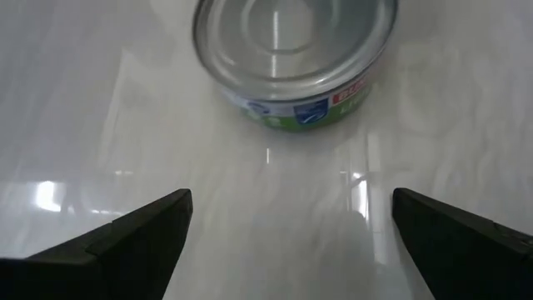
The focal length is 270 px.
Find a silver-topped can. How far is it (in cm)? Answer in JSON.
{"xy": [286, 79], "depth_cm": 10.1}
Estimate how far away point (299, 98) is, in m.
0.10
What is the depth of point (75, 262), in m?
0.05
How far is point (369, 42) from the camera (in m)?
0.10
